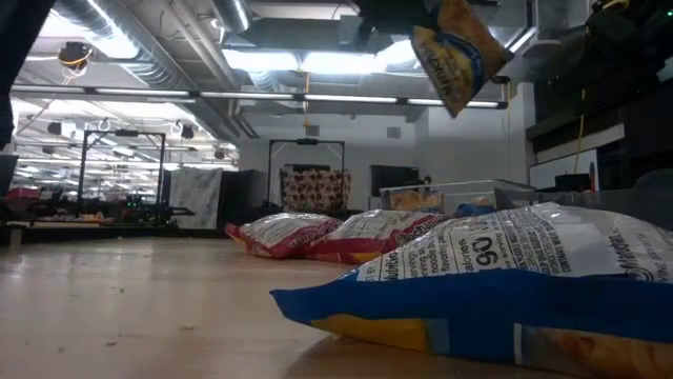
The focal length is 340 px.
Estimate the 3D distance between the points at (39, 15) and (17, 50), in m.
0.049
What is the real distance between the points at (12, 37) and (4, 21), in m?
0.016
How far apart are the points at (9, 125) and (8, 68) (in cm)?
6.5
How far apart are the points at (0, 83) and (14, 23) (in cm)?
6.9
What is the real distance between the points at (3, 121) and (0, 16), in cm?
11.4
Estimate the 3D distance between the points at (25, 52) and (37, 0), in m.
0.061
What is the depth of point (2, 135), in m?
0.399
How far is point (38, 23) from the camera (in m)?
0.408
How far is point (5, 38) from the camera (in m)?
0.378
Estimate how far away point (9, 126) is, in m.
0.404
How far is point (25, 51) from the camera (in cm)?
40.5
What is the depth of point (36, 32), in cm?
40.9
